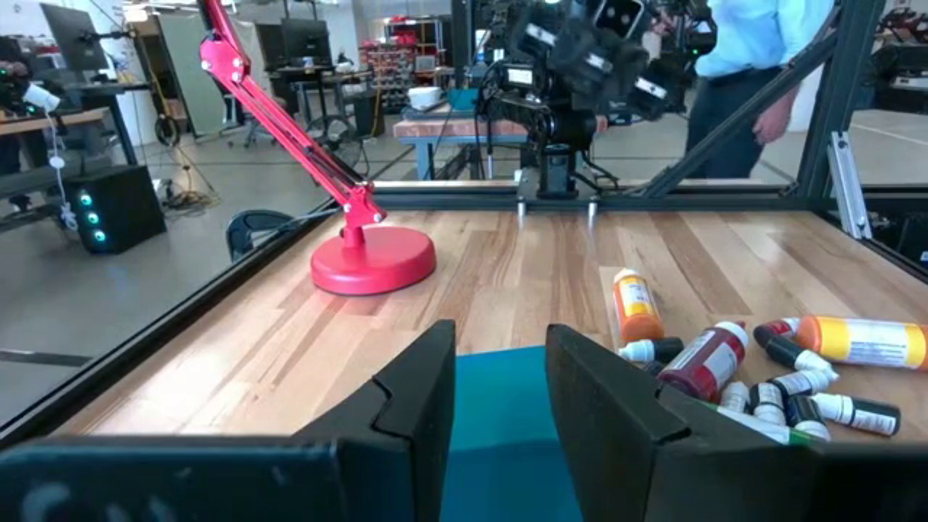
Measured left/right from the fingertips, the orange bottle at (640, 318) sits 5.0 in to the right.
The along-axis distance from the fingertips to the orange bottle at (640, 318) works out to 9.5 in.
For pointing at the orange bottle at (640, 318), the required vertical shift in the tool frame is down.
